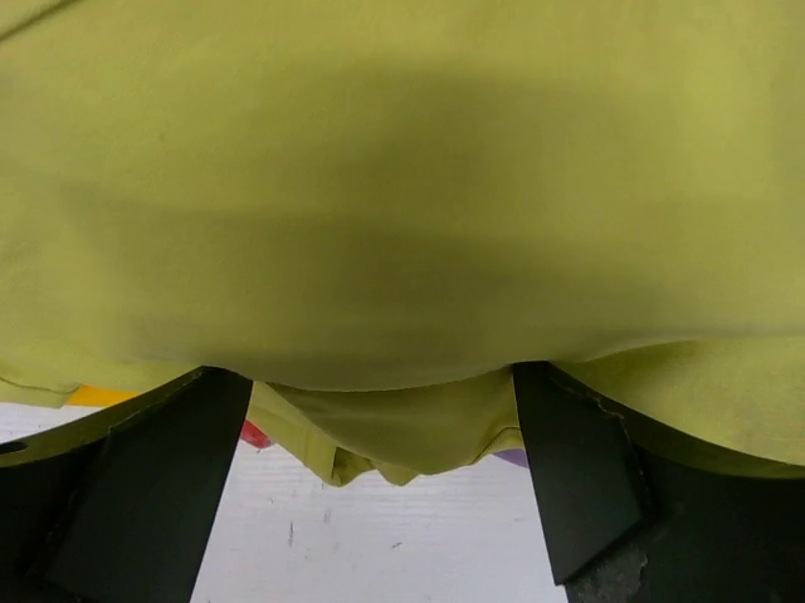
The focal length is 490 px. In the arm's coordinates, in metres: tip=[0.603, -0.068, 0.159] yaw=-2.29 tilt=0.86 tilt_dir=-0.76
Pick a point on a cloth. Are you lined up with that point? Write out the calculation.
Cloth: pixel (361, 206)
Going straight down, the gripper lands at: (382, 363)
Error right in the picture ≈ -0.004 m
Error up in the picture ≈ 0.039 m
Picture right, in the arm's axes = (cos(yaw), sin(yaw)) = (cos(-2.29), sin(-2.29)) = (-0.659, -0.752)
Picture up, in the arm's axes = (-sin(yaw), cos(yaw)) = (0.752, -0.659)
Move = error right · picture right + error up · picture up = -0.004 · (-0.659, -0.752) + 0.039 · (0.752, -0.659) = (0.032, -0.023) m
New position = tip + move = (0.603, -0.068) + (0.032, -0.023) = (0.635, -0.091) m
Length of the move = √(0.032² + (-0.023)²) = 0.039 m
Lined up (within 0.02 m)? 0.039 ≥ 0.02, so no
